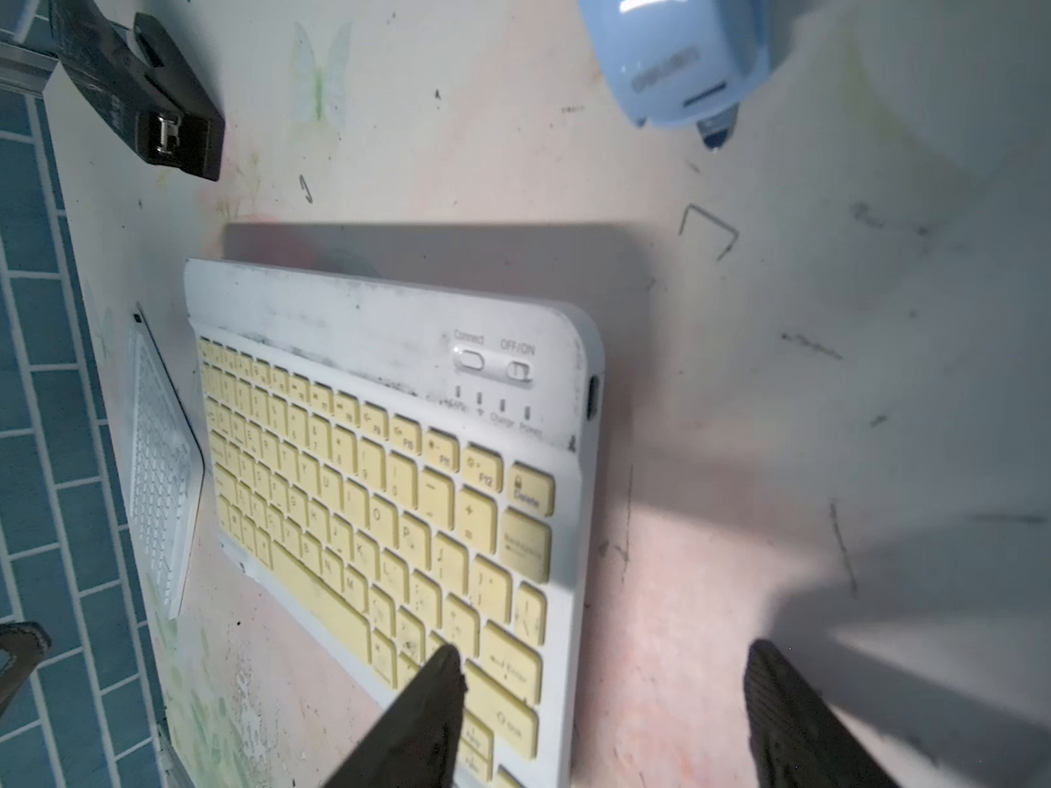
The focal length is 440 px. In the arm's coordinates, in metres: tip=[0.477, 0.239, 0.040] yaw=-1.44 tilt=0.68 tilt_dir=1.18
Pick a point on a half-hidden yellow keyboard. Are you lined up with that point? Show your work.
Half-hidden yellow keyboard: pixel (404, 504)
Where the gripper would land, going straight down: (648, 605)
Gap right in the picture ≈ -0.077 m
Gap up in the picture ≈ 0.014 m
Picture right, in the arm's axes = (cos(yaw), sin(yaw)) = (cos(-1.44), sin(-1.44)) = (0.130, -0.991)
Picture up, in the arm's axes = (-sin(yaw), cos(yaw)) = (0.991, 0.130)
Move = gap right × picture right + gap up × picture up = -0.077 × (0.130, -0.991) + 0.014 × (0.991, 0.130) = (0.004, 0.078) m
Target = tip + move = (0.477, 0.239) + (0.004, 0.078) = (0.481, 0.317) m
Length of the move = √(0.004² + 0.078²) = 0.078 m
Lined up (within 0.02 m)? 0.078 ≥ 0.02, so no
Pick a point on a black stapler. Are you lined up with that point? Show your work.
Black stapler: pixel (150, 100)
Where the gripper would land, going straight down: (648, 605)
Gap right in the picture ≈ -0.235 m
Gap up in the picture ≈ 0.160 m
Picture right, in the arm's axes = (cos(yaw), sin(yaw)) = (cos(-1.44), sin(-1.44)) = (0.130, -0.991)
Picture up, in the arm's axes = (-sin(yaw), cos(yaw)) = (0.991, 0.130)
Move = gap right × picture right + gap up × picture up = -0.235 × (0.130, -0.991) + 0.160 × (0.991, 0.130) = (0.128, 0.254) m
Target = tip + move = (0.477, 0.239) + (0.128, 0.254) = (0.605, 0.493) m
Length of the move = √(0.128² + 0.254²) = 0.284 m
Lined up (within 0.02 m)? 0.284 ≥ 0.02, so no
